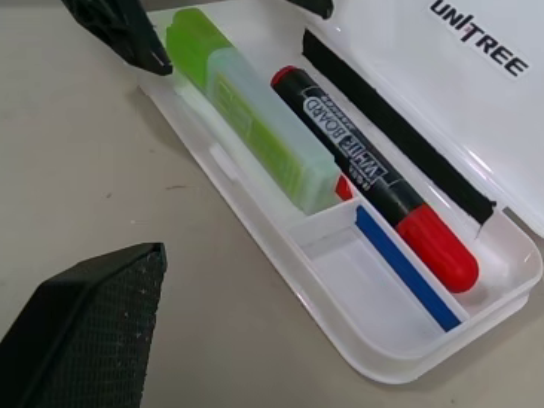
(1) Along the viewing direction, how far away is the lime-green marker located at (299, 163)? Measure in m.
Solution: 0.236m.
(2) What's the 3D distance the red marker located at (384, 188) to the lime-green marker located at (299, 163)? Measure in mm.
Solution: 38mm.
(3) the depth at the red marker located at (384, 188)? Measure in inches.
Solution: 9.7in.
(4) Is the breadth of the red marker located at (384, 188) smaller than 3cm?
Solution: Yes.
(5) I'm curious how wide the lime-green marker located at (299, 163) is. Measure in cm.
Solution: 2.5cm.
